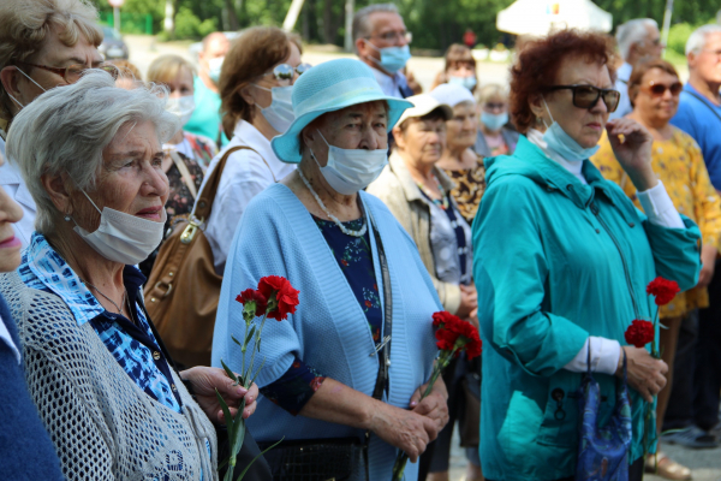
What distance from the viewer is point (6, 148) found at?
1.90m

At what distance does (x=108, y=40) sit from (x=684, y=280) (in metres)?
19.8

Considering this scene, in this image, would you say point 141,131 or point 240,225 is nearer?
point 141,131

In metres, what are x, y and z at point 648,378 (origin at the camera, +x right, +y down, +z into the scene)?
(1.12, 0.54, 2.86)

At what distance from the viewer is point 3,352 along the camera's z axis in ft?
4.31

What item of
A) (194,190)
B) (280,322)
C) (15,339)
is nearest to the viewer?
(15,339)

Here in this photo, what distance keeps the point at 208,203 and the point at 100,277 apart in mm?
1392

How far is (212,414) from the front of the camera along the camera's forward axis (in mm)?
2119

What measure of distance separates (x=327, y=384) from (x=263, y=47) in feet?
6.55

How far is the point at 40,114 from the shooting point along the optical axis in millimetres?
1841

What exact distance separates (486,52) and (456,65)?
34079 mm

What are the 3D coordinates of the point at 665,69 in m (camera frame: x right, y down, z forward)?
(2.09, -1.18, 5.04)

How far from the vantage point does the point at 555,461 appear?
2852 millimetres

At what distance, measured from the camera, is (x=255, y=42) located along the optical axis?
3.77 meters

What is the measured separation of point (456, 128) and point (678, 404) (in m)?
2.61

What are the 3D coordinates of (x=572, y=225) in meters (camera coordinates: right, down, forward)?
(0.84, -0.06, 2.92)

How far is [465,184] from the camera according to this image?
5.08 metres

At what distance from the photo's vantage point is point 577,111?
10.3 ft

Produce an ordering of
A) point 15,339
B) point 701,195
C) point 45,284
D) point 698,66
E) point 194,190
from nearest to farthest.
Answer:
point 15,339 → point 45,284 → point 194,190 → point 701,195 → point 698,66

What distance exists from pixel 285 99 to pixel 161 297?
4.02ft

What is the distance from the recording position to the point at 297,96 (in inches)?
112

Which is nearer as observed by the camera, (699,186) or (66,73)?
(66,73)
